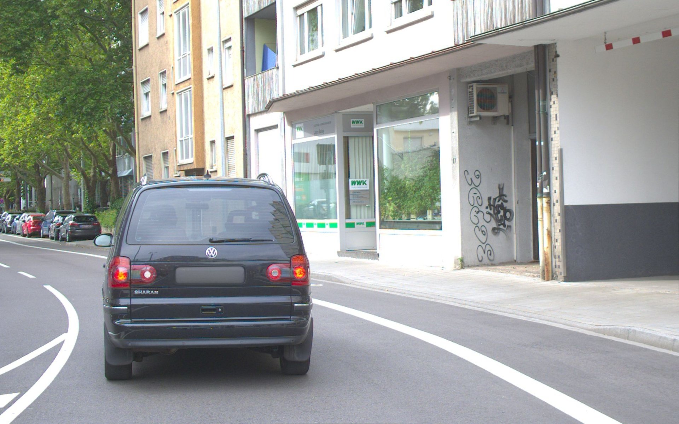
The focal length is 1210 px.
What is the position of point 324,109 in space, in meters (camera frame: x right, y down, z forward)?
(-0.31, -2.39, 29.75)

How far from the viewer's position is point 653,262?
1956 cm

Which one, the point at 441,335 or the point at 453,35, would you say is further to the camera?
the point at 453,35

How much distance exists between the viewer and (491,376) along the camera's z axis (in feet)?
35.2

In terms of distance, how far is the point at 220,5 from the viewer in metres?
38.7

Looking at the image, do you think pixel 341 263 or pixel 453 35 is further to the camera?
pixel 341 263

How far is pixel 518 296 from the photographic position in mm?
18173

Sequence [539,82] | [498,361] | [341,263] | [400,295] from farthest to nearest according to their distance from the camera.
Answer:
[341,263] → [539,82] → [400,295] → [498,361]

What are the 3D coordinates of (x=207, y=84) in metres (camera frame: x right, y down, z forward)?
(-4.25, -4.02, 39.66)

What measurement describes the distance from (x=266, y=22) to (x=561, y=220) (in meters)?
17.4

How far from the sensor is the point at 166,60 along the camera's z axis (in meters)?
46.3

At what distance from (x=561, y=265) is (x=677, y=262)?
2.02m

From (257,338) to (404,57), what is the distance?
1669 cm

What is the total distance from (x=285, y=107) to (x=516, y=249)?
910cm

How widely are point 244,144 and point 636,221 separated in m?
19.2

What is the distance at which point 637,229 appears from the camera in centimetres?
1950

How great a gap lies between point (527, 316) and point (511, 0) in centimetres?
695

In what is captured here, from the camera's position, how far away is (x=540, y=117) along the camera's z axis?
2284 centimetres

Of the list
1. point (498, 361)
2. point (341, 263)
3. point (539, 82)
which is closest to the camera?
point (498, 361)

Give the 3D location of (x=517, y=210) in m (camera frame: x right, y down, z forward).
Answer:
(3.38, 0.05, 22.70)

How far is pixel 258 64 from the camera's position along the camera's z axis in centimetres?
3511

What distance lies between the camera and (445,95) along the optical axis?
923 inches

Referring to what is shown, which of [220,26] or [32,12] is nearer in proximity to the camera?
[220,26]
